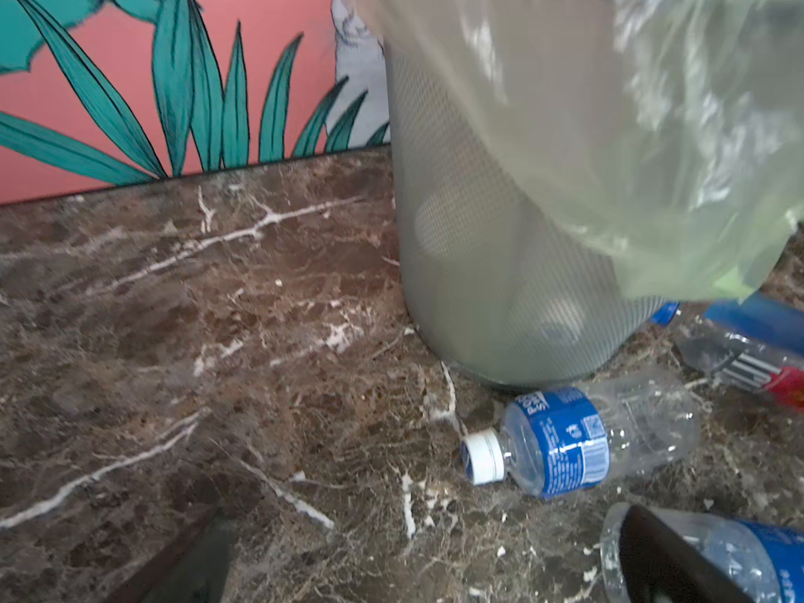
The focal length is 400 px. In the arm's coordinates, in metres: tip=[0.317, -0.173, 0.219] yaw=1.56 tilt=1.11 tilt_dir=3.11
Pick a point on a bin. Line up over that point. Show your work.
Bin: pixel (467, 204)
Going straight down, the gripper lands at: (401, 589)
Gap right in the image ≈ 0.026 m
Gap up in the image ≈ 0.140 m
Image right, in the arm's axes = (cos(yaw), sin(yaw)) = (cos(1.56), sin(1.56)) = (0.011, 1.000)
Image up, in the arm's axes = (-sin(yaw), cos(yaw)) = (-1.000, 0.011)
Move = gap right × image right + gap up × image up = 0.026 × (0.011, 1.000) + 0.140 × (-1.000, 0.011) = (-0.140, 0.028) m
Target = tip + move = (0.317, -0.173) + (-0.140, 0.028) = (0.177, -0.145) m
Distance to move = √((-0.140)² + 0.028²) = 0.143 m
Already lined up (within 0.02 m)? 0.143 ≥ 0.02, so no
